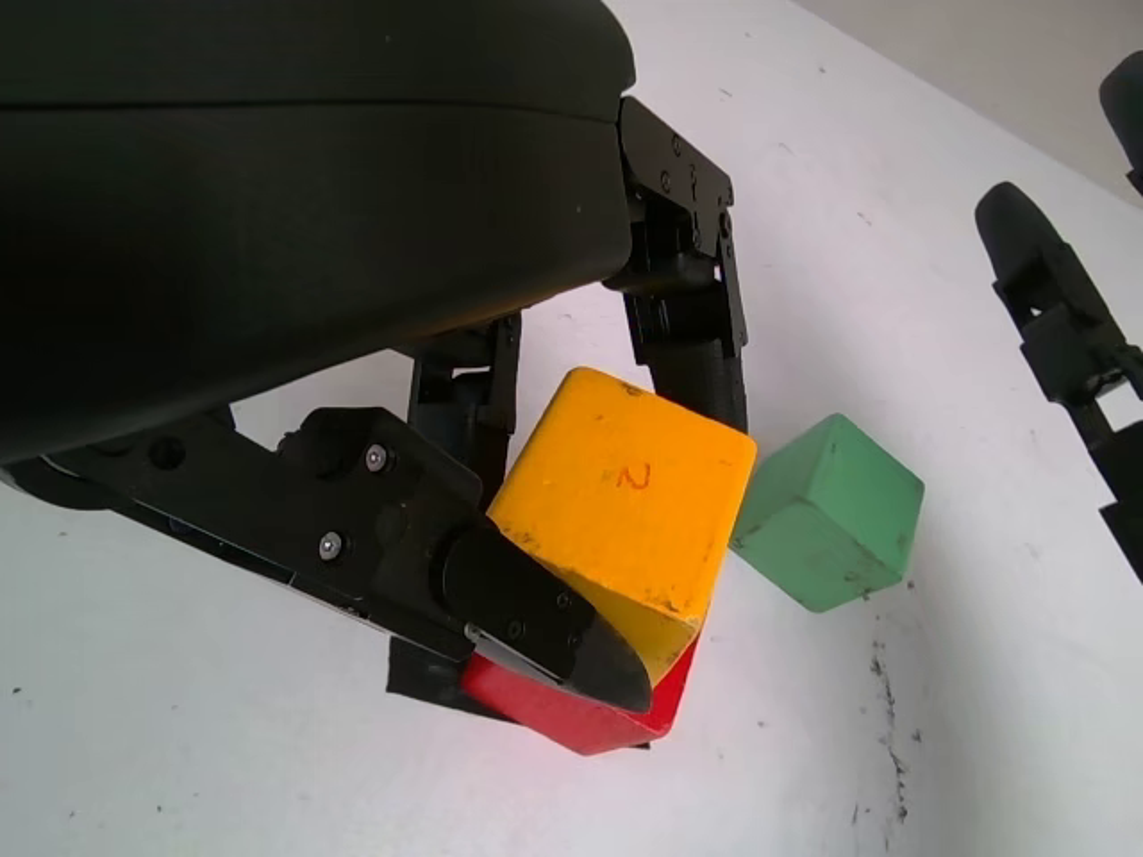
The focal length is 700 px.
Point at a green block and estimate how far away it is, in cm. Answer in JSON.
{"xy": [831, 509], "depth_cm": 24.1}
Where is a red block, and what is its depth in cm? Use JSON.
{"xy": [581, 723], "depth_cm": 19.8}
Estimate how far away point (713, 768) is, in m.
0.237
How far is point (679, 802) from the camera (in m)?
0.228
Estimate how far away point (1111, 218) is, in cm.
53.1
